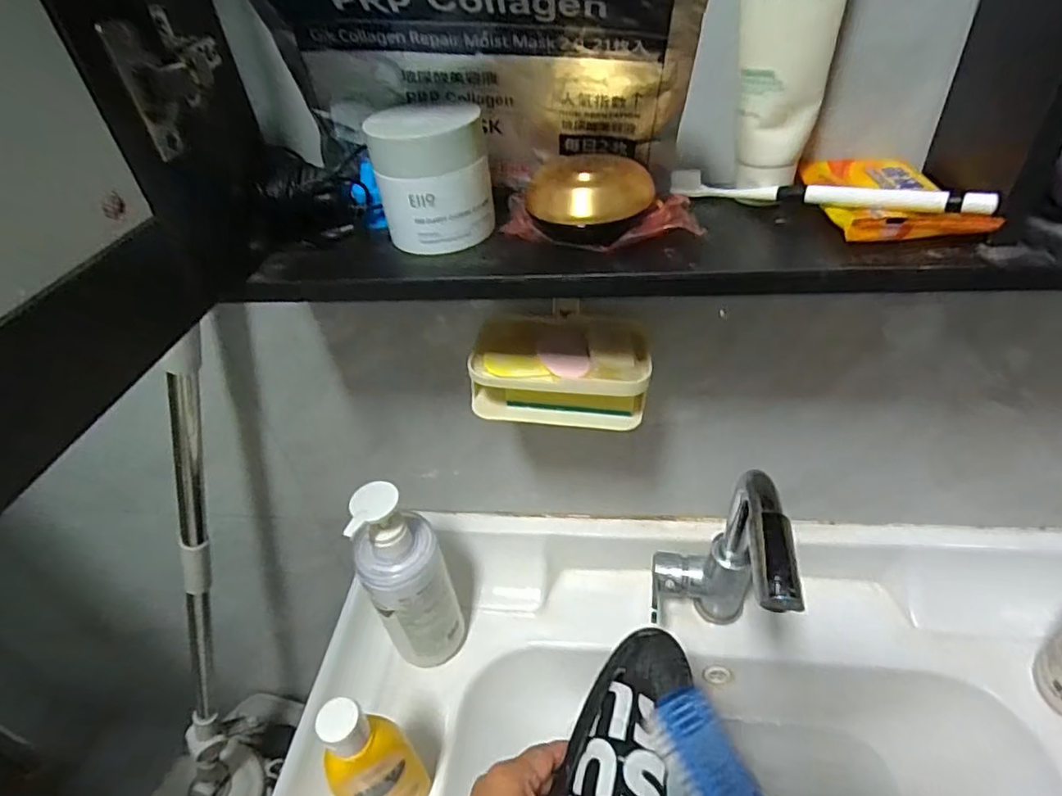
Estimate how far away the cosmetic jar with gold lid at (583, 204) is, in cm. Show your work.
Edge pixels: (524, 197), (657, 197)
Actual size ≈ 8.2 cm
Size in pixels = 657 - 524 = 133 px
Focal length ≈ 590 px
Distance = focal length · actual size / size in pixels = 590 · 8.2 / 133 = 36.4 cm
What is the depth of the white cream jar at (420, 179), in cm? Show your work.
Edge pixels: (419, 105), (443, 255)
Actual size ≈ 9.6 cm
Size in pixels = √((443 - 419)² + (255 - 105)²) = 152 px
Distance = focal length · actual size / size in pixels = 590 · 9.6 / 152 = 37.3 cm
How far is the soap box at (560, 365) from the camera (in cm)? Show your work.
Edge pixels: (467, 365), (653, 365)
Actual size ≈ 14.7 cm
Size in pixels = 653 - 467 = 186 px
Distance = focal length · actual size / size in pixels = 590 · 14.7 / 186 = 46.6 cm
